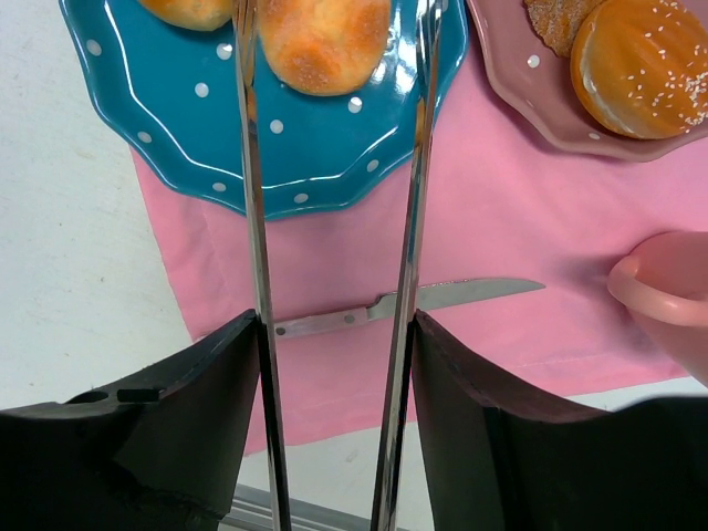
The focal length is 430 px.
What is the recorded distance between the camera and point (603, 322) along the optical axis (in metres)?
0.297

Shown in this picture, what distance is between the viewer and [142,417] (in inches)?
2.58

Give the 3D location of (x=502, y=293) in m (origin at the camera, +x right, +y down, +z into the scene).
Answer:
(0.099, 0.014, 0.290)

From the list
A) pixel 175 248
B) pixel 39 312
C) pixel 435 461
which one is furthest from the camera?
pixel 39 312

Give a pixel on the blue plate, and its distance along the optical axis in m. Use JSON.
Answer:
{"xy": [210, 144], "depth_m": 0.244}

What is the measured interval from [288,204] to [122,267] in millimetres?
123

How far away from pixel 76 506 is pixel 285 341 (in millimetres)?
240

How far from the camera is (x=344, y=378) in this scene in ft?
1.006

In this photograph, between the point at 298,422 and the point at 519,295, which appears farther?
the point at 298,422

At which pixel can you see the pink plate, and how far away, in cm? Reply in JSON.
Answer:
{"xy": [520, 105], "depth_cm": 23.0}

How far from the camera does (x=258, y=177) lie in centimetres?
24.9

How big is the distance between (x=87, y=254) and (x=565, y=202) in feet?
0.999

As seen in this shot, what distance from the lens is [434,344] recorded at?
0.111 metres

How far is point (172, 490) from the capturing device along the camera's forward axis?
0.251ft

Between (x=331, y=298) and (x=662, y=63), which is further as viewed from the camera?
(x=331, y=298)

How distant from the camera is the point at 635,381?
0.312 m

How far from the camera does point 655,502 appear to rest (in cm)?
3.5

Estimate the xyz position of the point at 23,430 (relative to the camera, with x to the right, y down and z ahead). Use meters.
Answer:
(-0.034, 0.016, 0.044)

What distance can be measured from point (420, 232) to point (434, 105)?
0.250 ft
